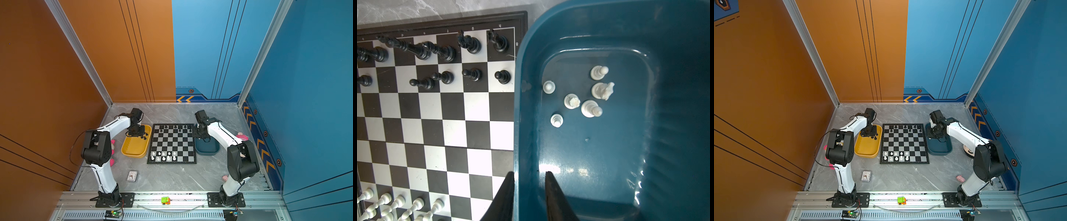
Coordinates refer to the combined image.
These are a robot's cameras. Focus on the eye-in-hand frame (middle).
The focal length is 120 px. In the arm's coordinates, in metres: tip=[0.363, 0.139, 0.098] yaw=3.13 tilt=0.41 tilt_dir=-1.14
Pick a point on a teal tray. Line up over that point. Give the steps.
Teal tray: at (672, 114)
Where the gripper would land: (538, 140)
Error right in the picture ~ 0.140 m
Error up in the picture ~ 0.039 m
Picture right, in the arm's axes = (cos(yaw), sin(yaw)) = (cos(3.13), sin(3.13)) = (-1.000, 0.012)
Picture up, in the arm's axes = (-sin(yaw), cos(yaw)) = (-0.012, -1.000)
Move = error right * picture right + error up * picture up = 0.140 * (-1.000, 0.012) + 0.039 * (-0.012, -1.000) = (-0.140, -0.037) m
New position = tip + move = (0.363, 0.139) + (-0.140, -0.037) = (0.223, 0.102) m
Length of the move = sqrt((-0.140)**2 + (-0.037)**2) = 0.145 m
Already lined up (within 0.02 m)? 0.145 >= 0.02, so no
